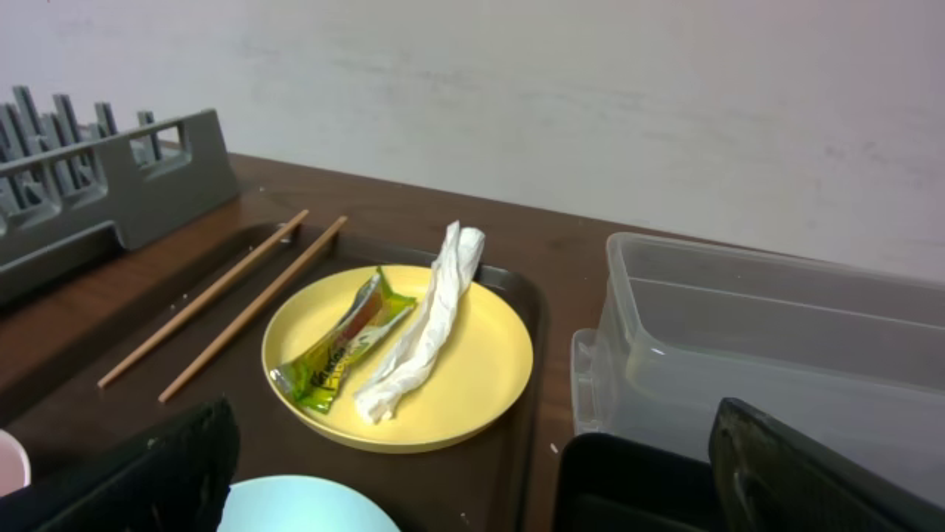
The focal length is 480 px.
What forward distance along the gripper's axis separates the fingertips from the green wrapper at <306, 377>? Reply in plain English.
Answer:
Counting only the direction the gripper points, the green wrapper at <306, 377> is ahead of the jaw tips by 6.6in.
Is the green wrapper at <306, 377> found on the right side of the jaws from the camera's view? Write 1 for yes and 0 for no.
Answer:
0
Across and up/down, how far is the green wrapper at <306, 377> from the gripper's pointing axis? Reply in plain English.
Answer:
The sideways and vertical offset from the gripper's axis to the green wrapper at <306, 377> is 4.0in to the left and 4.6in down.
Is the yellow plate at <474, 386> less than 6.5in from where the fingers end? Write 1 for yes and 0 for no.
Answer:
0
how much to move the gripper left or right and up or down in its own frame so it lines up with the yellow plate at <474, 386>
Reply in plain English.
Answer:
The alignment correction needed for the yellow plate at <474, 386> in gripper coordinates is 0.1in to the right and 5.5in down.
